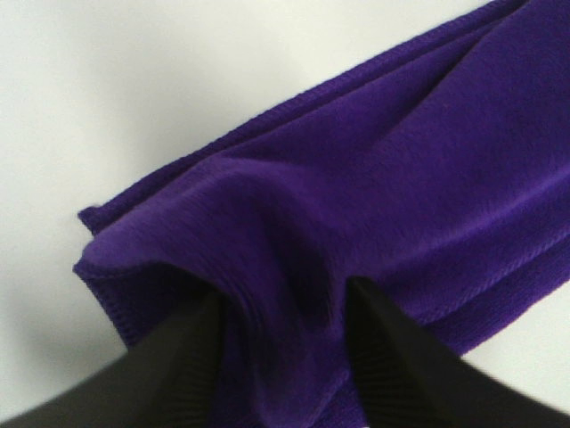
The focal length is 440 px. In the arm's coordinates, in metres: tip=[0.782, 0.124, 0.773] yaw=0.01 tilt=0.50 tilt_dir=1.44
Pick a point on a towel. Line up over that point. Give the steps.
Towel: pixel (374, 205)
Going straight down, the gripper lands at: (272, 295)
Gap right in the picture ~ 0.030 m
Gap up in the picture ~ 0.032 m
Picture right, in the arm's axes = (cos(yaw), sin(yaw)) = (cos(0.01), sin(0.01)) = (1.000, 0.010)
Picture up, in the arm's axes = (-sin(yaw), cos(yaw)) = (-0.010, 1.000)
Move = gap right * picture right + gap up * picture up = 0.030 * (1.000, 0.010) + 0.032 * (-0.010, 1.000) = (0.030, 0.032) m
Target = tip + move = (0.782, 0.124) + (0.030, 0.032) = (0.812, 0.156) m
Length of the move = sqrt(0.030**2 + 0.032**2) = 0.044 m
Lined up already (within 0.02 m)? 0.044 >= 0.02, so no
